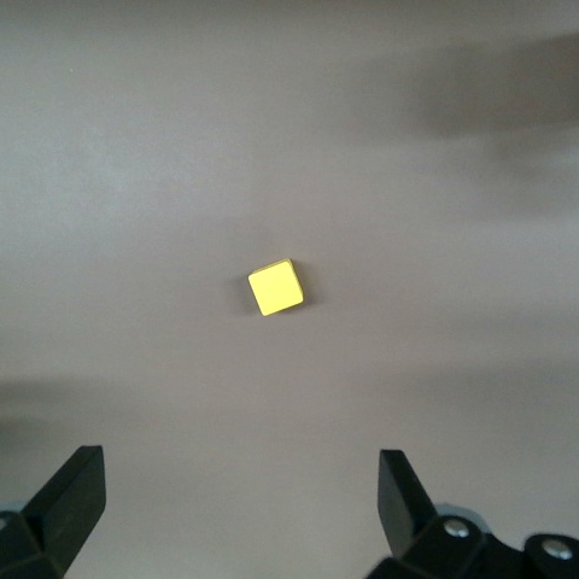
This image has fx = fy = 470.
Q1. Left or right: which way must the jaws travel to line up with the small bright yellow cube located at (275, 284)?
A1. right

Q2. Which way, up or down in its own camera frame, should the end effector shift to point directly at the small bright yellow cube located at (275, 284)?
A2. up

Q3. Report the distance the small bright yellow cube located at (275, 284) lies ahead of the fingertips along the gripper's heading. Give it in centimeters.
A3. 36.8

